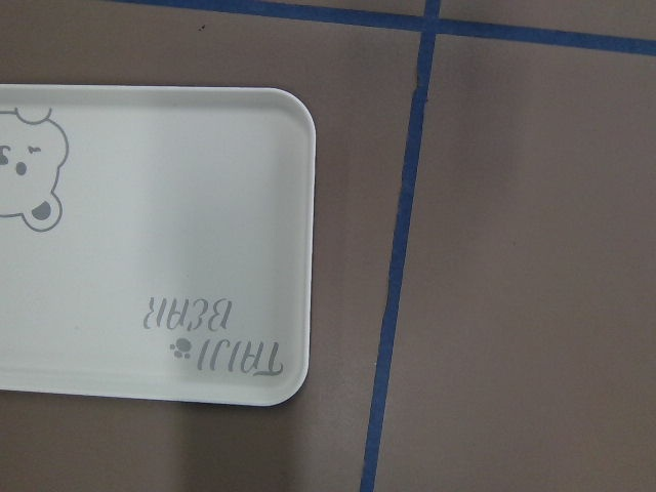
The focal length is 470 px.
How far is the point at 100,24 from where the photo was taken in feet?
1.11

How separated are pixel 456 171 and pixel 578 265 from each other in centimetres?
10.8

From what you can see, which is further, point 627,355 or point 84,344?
point 84,344

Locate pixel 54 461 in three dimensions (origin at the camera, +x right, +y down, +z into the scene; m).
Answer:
(-0.211, 0.167, 0.362)

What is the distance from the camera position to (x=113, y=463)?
35.9 cm

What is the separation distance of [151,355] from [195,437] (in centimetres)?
7.0

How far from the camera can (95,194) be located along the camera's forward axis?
346mm

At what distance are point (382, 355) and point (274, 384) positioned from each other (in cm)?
8.2

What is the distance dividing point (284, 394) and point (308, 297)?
71 mm

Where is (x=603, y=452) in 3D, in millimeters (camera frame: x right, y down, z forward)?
(196, 149, 337)

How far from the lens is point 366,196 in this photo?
0.34m

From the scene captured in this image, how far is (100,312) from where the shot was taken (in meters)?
0.35

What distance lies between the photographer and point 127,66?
340 mm

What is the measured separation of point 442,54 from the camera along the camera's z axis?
1.074ft

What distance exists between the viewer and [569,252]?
1.083ft

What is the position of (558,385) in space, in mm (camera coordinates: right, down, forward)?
(163, 101, 336)

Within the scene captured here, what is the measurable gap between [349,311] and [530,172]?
15.9cm

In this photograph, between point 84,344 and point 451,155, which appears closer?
point 451,155

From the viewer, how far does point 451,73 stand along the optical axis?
1.075ft

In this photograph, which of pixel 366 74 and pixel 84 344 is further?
pixel 84 344

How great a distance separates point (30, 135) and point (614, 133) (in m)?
0.41
